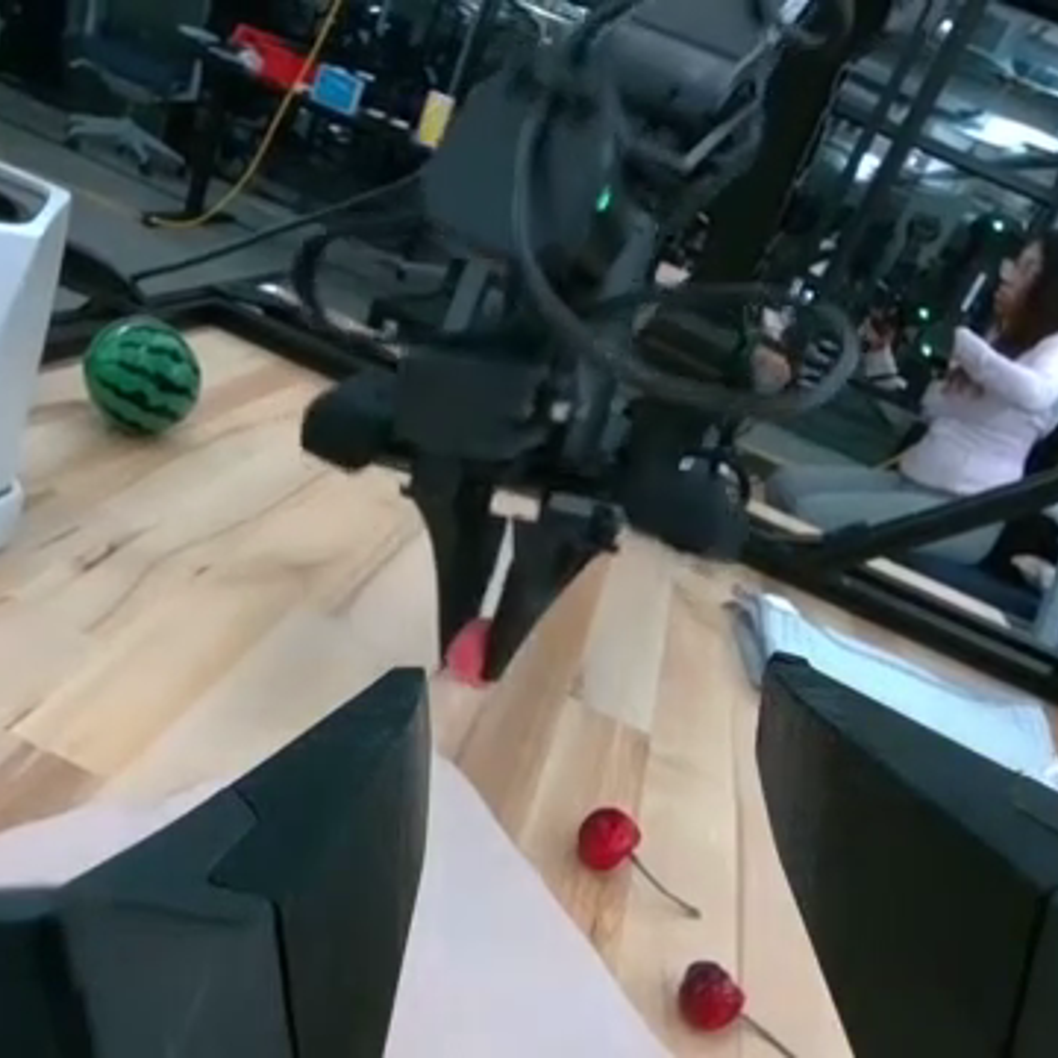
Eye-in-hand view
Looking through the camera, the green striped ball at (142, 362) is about 51cm away.
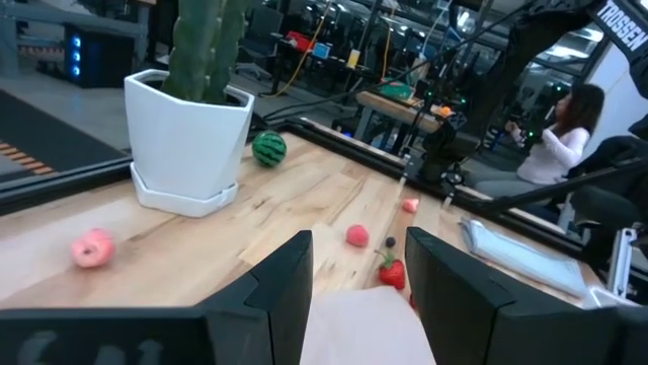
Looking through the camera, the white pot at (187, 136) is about 34cm away.
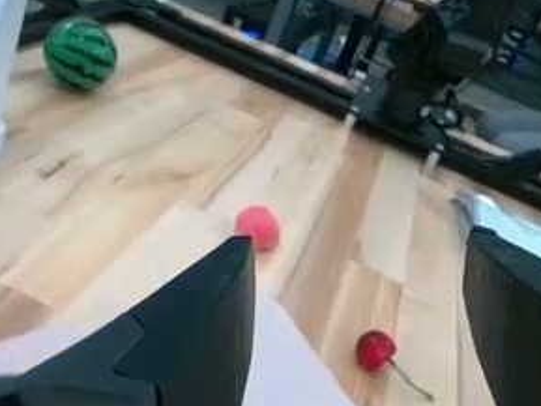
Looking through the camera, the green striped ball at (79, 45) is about 51cm away.
